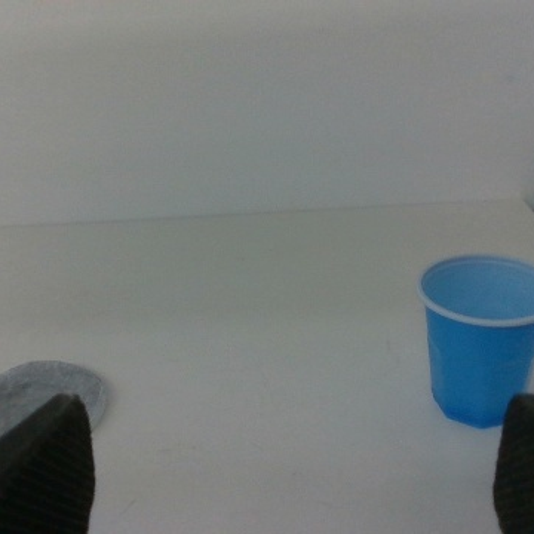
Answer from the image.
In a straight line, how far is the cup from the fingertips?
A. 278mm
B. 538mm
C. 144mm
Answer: A
